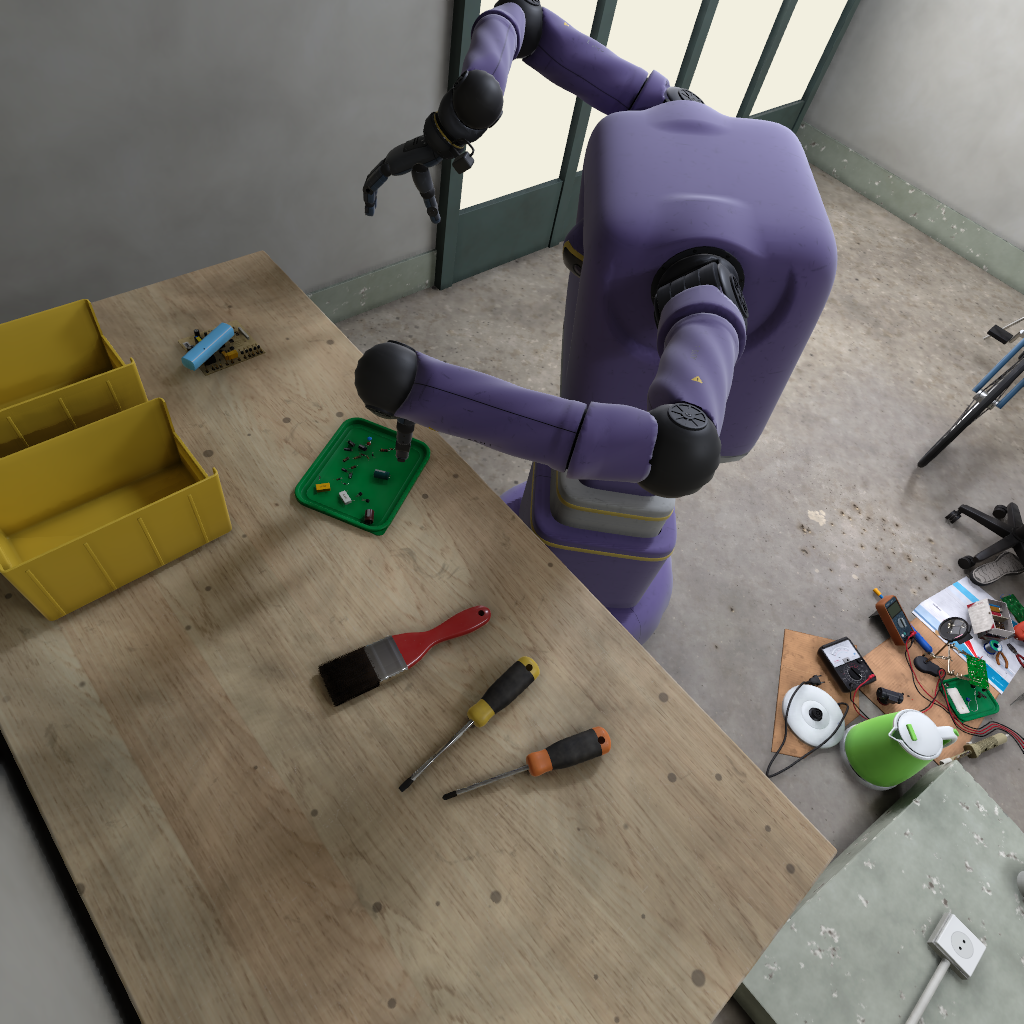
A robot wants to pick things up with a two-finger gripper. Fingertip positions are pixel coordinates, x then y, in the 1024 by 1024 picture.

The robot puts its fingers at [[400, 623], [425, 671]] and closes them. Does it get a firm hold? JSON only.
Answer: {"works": true}

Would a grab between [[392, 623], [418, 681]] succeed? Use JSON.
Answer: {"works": true}

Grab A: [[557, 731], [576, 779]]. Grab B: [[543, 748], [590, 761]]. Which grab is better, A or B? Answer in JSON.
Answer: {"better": "A", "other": "finger_hits_object"}

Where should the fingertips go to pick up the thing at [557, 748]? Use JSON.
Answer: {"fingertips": [[519, 750], [533, 789]]}

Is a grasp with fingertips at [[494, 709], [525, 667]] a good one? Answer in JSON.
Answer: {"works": false, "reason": "too_narrow"}

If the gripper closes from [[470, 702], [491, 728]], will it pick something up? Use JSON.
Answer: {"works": true}

